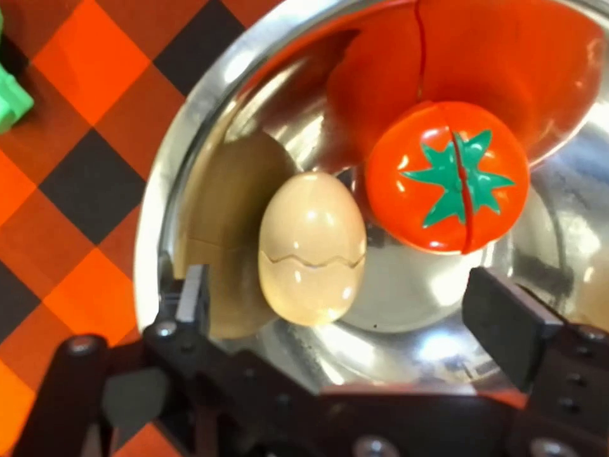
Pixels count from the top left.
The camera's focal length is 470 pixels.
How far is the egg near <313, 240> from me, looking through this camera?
17.4 centimetres

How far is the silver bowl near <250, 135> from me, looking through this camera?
16.6 centimetres

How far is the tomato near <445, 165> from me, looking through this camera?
16.3 centimetres

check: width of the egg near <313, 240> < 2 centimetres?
No

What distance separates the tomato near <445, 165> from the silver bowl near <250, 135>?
6.9 centimetres

